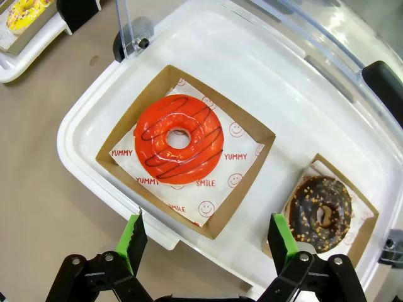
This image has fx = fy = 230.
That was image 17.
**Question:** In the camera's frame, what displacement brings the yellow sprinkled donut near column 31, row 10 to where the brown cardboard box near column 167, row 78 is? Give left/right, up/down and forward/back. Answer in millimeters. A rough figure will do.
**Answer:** Right: 222 millimeters, down: 139 millimeters, forward: 16 millimeters.

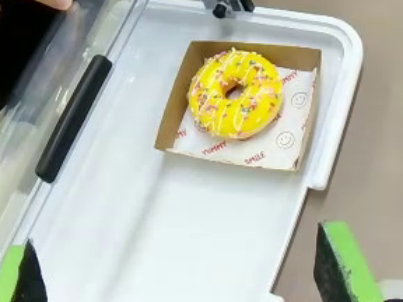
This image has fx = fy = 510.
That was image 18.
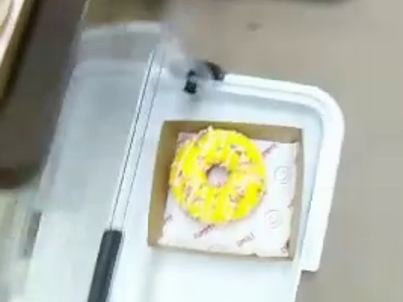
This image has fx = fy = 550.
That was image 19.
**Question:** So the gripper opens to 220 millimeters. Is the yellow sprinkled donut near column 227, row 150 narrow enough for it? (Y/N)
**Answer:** Y.

